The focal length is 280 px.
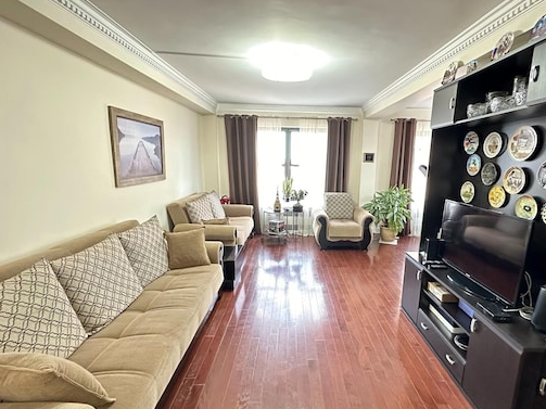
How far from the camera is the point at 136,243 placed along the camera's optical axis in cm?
246

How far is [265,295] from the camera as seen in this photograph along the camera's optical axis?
3.13 meters

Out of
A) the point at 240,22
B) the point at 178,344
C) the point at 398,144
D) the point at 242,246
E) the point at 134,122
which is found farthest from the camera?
the point at 398,144

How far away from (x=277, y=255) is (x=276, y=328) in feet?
6.71

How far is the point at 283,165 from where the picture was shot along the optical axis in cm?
564

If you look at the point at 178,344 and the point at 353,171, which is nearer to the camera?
the point at 178,344

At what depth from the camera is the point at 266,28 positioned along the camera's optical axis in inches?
87.0

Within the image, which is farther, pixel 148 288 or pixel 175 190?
pixel 175 190

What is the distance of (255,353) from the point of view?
219 cm

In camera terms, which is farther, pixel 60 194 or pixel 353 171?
pixel 353 171

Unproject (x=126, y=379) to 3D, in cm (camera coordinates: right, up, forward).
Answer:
(-68, -83, 139)

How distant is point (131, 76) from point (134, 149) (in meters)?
0.72

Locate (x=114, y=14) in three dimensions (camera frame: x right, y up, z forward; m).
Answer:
(-1.10, 1.34, 2.17)

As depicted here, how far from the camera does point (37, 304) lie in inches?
59.3

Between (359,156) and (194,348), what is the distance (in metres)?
4.50

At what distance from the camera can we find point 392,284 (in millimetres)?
3363

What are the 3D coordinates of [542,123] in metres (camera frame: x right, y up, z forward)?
(1.70, 0.51, 1.63)

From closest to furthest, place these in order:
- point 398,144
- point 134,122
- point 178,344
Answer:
point 178,344, point 134,122, point 398,144

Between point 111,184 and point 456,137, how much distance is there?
10.6 ft

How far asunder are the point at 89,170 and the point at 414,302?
121 inches

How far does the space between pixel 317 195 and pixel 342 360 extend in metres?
3.87

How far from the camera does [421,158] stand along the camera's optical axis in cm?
539

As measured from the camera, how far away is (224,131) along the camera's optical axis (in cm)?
557
